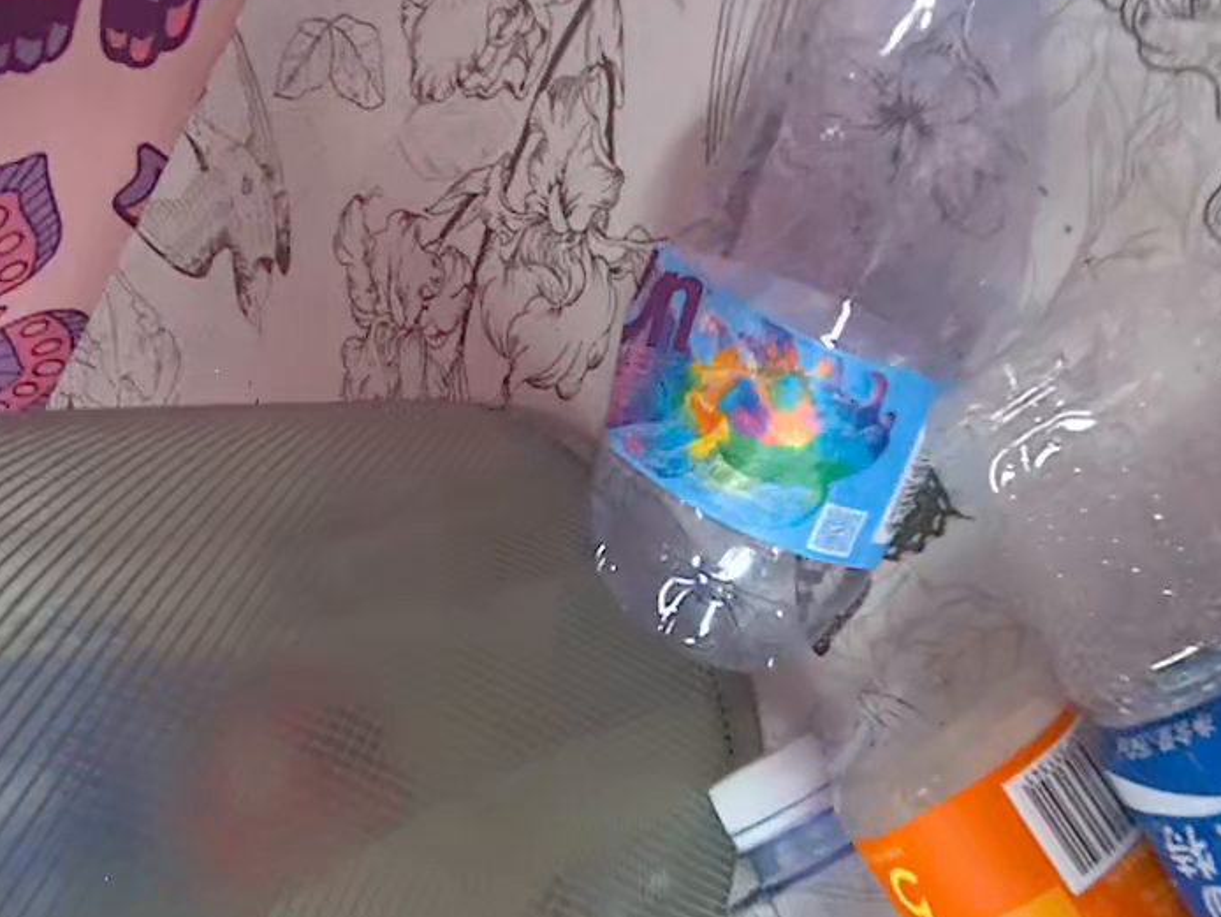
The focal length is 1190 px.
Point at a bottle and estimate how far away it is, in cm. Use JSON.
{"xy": [804, 321], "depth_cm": 27.3}
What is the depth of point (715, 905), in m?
0.342
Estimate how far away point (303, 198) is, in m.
0.478
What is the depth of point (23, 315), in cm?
59.5
